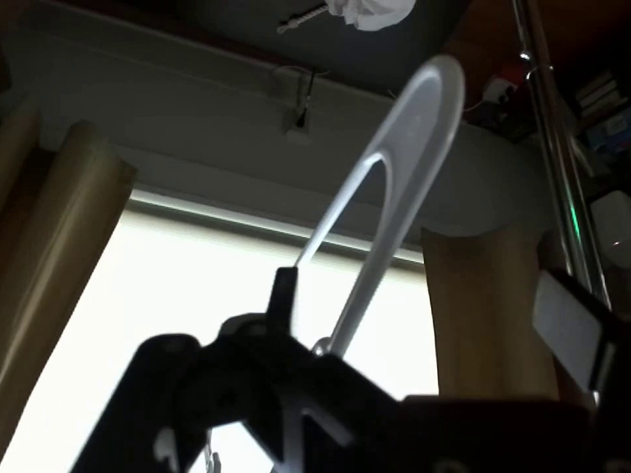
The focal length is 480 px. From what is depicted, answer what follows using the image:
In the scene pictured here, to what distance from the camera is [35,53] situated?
1.42 m

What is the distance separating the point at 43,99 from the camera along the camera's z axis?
1.34 m

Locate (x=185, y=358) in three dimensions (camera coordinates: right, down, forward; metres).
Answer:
(-0.028, 0.027, 0.106)

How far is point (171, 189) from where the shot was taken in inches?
50.06

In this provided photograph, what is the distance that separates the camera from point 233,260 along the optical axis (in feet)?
4.02

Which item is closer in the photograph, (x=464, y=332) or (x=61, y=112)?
(x=464, y=332)

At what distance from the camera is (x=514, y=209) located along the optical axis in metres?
1.60

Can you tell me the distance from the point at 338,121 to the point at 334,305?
66.6cm

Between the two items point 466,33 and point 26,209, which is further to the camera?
point 466,33

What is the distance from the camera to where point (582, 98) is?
1.67 meters

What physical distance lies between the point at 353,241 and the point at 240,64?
753 mm

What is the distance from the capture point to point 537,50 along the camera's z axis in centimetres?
49.4

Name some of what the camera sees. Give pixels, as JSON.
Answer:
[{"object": "hanger", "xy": [419, 121]}]

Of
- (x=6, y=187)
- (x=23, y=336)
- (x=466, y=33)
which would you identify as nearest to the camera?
(x=23, y=336)

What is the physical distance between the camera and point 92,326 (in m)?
1.06

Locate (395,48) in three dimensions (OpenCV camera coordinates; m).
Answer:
(0.259, -0.610, 1.558)

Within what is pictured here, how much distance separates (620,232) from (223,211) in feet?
3.39

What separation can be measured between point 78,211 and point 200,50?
2.605 ft
